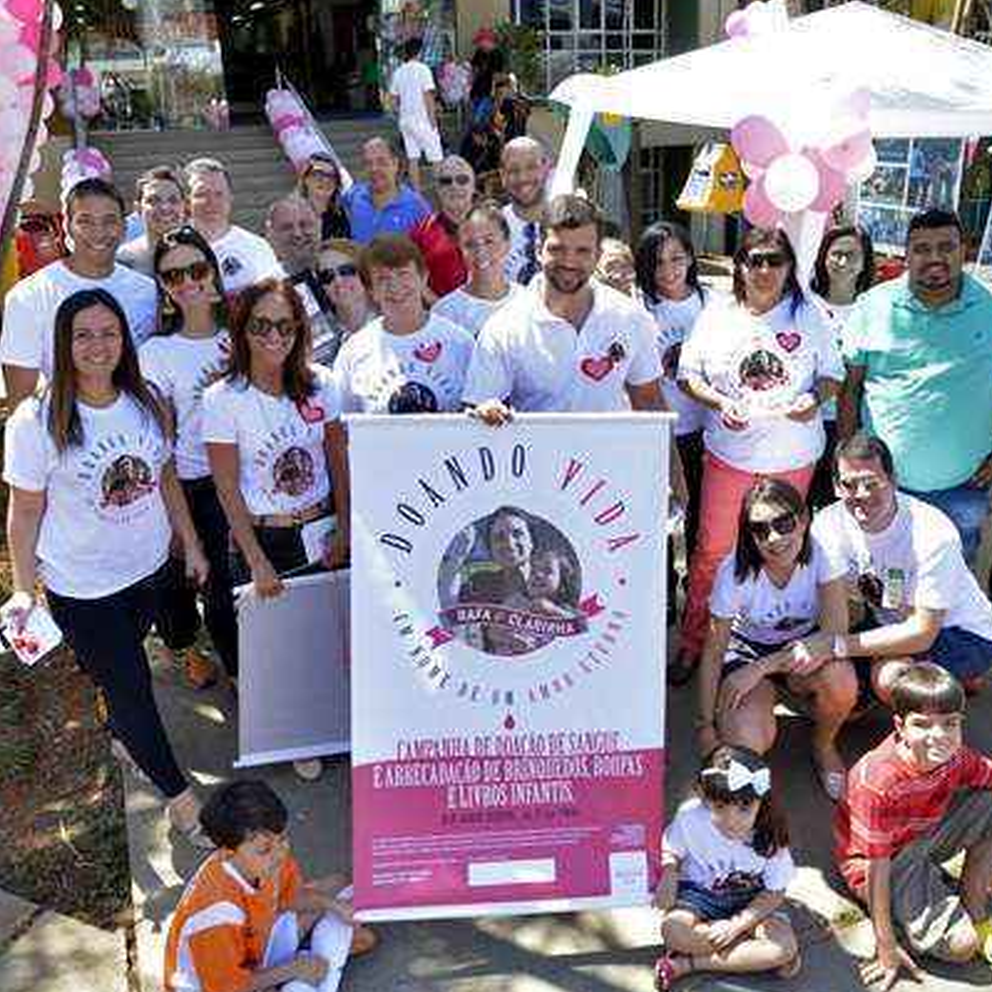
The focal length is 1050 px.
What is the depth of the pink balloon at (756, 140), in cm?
453.1
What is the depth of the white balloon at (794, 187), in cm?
443.8
